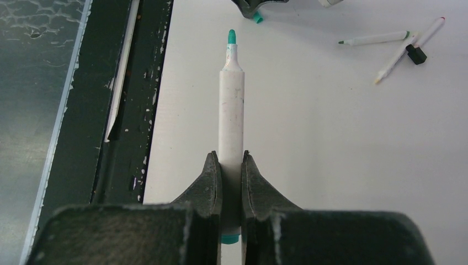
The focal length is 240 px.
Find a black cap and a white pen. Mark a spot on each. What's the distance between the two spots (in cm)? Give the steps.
Black cap: at (416, 54), depth ≈ 34.8 cm
White pen: at (384, 72), depth ≈ 34.7 cm
Gap across the image ≈ 5.6 cm
Depth gap = 34.8 - 34.7 = 0.1 cm
Distance = √(gap across the image² + depth gap²) = √(5.6² + 0.1²) = 5.6 cm
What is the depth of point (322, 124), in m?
0.33
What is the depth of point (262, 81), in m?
0.34
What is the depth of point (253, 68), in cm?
34.8
